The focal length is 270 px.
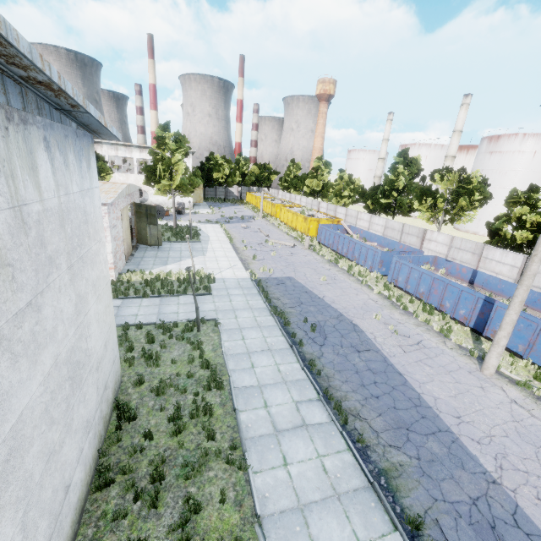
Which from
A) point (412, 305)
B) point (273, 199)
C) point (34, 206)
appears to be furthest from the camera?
point (273, 199)

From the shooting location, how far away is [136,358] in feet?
35.7

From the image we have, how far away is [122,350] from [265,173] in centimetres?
6735

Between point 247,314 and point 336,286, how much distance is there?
26.7 feet

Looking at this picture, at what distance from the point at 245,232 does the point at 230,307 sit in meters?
20.6

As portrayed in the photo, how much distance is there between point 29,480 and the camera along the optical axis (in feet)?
13.2

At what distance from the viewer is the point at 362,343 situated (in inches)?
524

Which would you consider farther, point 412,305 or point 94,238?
point 412,305

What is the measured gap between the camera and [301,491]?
6.82 m

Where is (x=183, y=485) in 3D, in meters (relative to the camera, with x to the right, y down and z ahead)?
(-2.15, 5.34, 6.72)

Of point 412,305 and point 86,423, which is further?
point 412,305

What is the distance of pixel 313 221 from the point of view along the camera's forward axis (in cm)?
3494

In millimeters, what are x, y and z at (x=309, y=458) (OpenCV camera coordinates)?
(1110, 5313, 7641)

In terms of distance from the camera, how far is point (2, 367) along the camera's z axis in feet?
11.5

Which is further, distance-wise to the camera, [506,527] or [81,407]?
[506,527]

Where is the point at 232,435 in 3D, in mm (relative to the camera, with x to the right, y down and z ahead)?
(-1126, 4945, 8094)

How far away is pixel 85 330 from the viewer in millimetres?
6348

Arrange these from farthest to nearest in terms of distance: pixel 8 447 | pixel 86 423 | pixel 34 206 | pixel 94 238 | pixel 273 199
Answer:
1. pixel 273 199
2. pixel 94 238
3. pixel 86 423
4. pixel 34 206
5. pixel 8 447

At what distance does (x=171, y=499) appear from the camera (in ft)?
21.1

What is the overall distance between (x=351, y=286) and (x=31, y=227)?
19.1 metres

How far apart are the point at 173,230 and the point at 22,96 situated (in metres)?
28.5

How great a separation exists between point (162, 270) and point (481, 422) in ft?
59.9

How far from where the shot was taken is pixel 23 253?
3.97 meters
